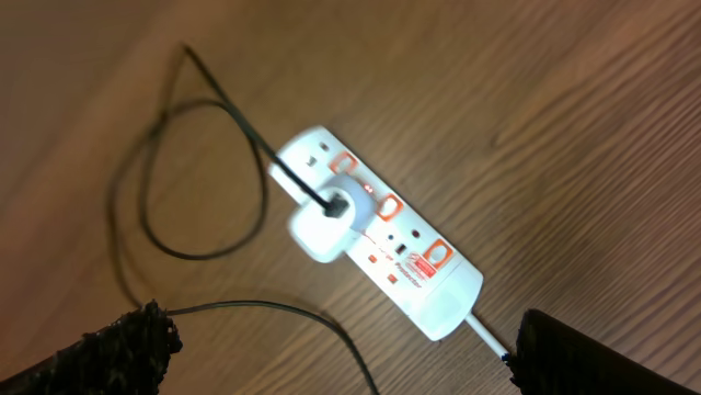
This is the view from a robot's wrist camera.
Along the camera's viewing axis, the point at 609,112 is 11 inches out.
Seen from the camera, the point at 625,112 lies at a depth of 11 inches.
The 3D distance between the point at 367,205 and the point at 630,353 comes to 9 inches.
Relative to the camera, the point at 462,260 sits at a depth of 11 inches.
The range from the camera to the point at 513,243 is 11 inches.
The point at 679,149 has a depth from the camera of 10 inches.
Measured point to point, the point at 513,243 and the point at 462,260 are 2 inches apart.
